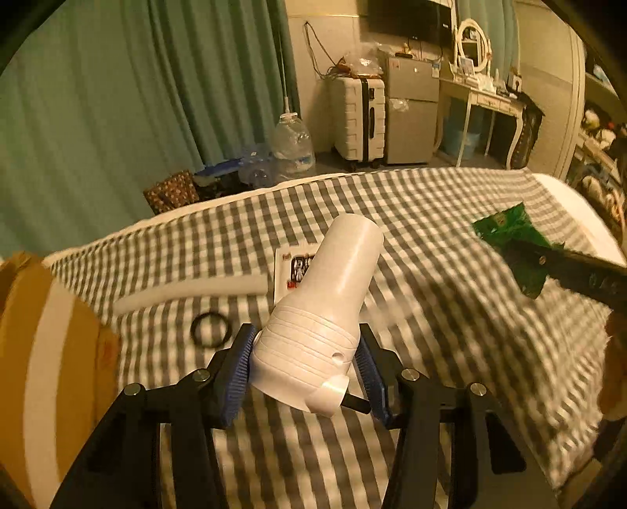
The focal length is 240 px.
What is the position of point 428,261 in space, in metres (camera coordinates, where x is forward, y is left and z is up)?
(0.215, -0.121, 0.004)

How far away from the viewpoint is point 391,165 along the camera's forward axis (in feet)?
4.82

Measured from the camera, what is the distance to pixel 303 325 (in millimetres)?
90

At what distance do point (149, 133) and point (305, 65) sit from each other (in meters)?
1.09

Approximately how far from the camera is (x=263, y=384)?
3.25 inches

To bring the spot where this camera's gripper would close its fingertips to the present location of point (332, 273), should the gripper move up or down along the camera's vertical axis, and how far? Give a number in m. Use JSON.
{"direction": "up", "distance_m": 0.031}

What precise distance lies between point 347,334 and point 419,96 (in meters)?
1.60

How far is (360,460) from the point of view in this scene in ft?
0.40

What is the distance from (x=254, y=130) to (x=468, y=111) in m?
1.54

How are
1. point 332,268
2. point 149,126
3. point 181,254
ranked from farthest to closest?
1. point 149,126
2. point 181,254
3. point 332,268

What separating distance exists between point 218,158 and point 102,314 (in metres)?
1.76

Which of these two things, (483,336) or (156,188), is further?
(156,188)

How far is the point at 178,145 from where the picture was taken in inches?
54.82

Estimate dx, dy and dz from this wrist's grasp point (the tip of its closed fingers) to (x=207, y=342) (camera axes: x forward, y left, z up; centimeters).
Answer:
(5.7, 8.4, -3.1)

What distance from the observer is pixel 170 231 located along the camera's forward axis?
266mm

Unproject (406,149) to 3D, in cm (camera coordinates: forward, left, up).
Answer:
(136.1, -66.8, 77.1)

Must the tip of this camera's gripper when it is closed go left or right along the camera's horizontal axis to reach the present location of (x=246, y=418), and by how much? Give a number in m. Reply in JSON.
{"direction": "left", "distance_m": 0.043}

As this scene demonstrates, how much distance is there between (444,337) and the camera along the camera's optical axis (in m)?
0.17

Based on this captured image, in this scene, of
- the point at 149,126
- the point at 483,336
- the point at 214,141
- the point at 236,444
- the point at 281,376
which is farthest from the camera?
the point at 214,141

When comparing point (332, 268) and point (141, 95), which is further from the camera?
point (141, 95)

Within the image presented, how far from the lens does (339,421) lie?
141 millimetres

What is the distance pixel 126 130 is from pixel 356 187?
124.0 centimetres

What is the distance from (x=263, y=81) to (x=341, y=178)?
62.17 inches

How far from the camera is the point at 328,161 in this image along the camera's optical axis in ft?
5.14

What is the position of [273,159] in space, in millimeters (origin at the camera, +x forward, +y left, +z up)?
(1269, 180, 606)

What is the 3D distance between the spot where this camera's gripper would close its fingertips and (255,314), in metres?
0.08

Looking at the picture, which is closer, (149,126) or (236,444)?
(236,444)
